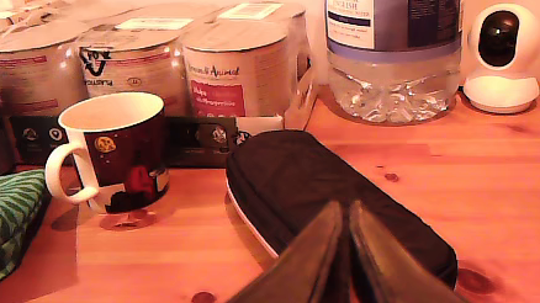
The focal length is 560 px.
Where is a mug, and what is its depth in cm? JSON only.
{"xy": [115, 132], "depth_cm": 44.6}
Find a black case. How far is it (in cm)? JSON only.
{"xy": [285, 175], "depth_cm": 44.7}
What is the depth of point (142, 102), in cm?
49.8
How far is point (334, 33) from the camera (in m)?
0.59
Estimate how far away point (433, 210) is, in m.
0.48
